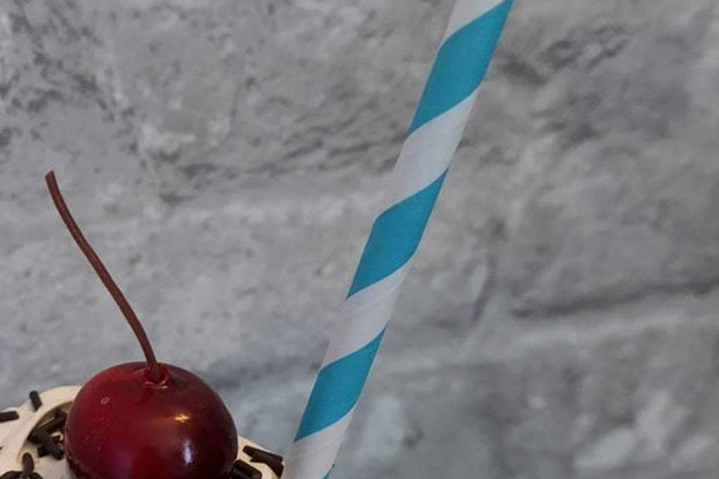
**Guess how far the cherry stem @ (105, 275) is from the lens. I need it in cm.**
21.6

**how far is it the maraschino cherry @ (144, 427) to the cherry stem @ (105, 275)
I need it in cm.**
1.9

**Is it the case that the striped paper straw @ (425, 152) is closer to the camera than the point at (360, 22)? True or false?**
true

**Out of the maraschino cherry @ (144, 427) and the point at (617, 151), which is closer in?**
maraschino cherry @ (144, 427)

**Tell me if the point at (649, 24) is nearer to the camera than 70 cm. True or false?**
true

